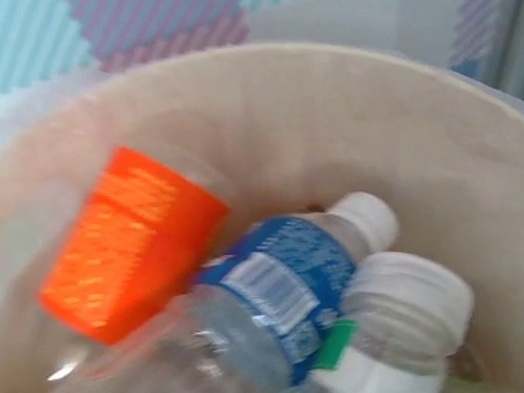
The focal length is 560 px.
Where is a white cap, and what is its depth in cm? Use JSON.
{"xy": [366, 211], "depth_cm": 23.8}
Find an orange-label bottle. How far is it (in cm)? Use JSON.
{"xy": [145, 228], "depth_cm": 22.3}
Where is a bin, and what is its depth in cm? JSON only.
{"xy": [495, 197], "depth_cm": 20.7}
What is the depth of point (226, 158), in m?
0.278
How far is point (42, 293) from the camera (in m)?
0.234
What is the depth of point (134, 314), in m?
0.226
